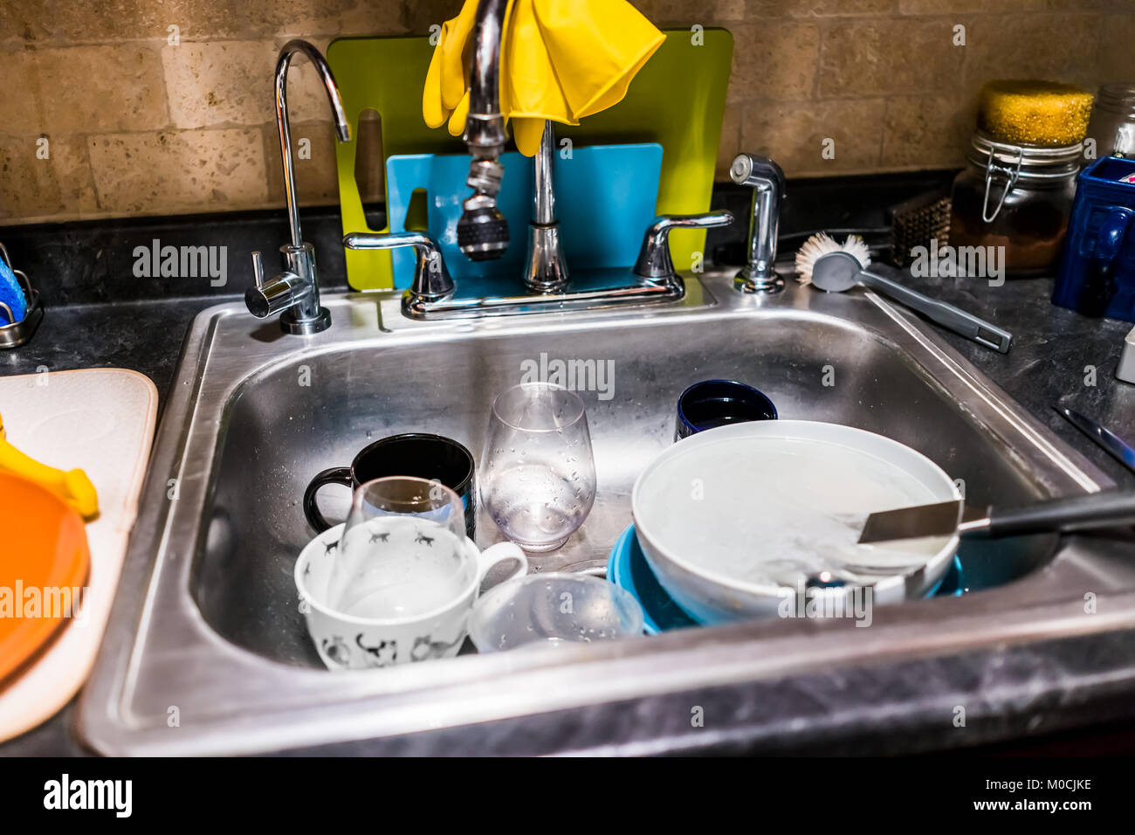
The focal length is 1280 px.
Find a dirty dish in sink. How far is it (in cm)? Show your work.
Pixel: (672, 614)
Edge pixels: (608, 576), (965, 586)
Apparent span = sqrt((965 - 608)^2 + (586 - 576)^2) = 357 px
Physical span ≈ 25.0 cm
Depth = focal length * physical span / apparent span = 1280 * 25.0 / 357 = 89.6 cm
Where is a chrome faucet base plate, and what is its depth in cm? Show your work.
Pixel: (554, 301)
Edge pixels: (402, 306), (702, 287)
Apparent span = sqrt((702 - 402)^2 + (306 - 287)^2) = 301 px
Physical span ≈ 27.0 cm
Depth = focal length * physical span / apparent span = 1280 * 27.0 / 301 = 114.8 cm
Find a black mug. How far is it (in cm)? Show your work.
Pixel: (403, 464)
Edge pixels: (307, 486), (471, 464)
Apparent span = sqrt((471 - 307)^2 + (486 - 464)^2) = 165 px
Physical span ≈ 12.7 cm
Depth = focal length * physical span / apparent span = 1280 * 12.7 / 165 = 98.5 cm
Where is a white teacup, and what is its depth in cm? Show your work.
Pixel: (388, 631)
Edge pixels: (306, 618), (526, 570)
Apparent span = sqrt((526 - 306)^2 + (618 - 570)^2) = 225 px
Physical span ≈ 14.1 cm
Depth = focal length * physical span / apparent span = 1280 * 14.1 / 225 = 80.2 cm
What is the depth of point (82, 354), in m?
1.09
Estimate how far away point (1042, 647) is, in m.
0.77
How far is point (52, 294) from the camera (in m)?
1.16
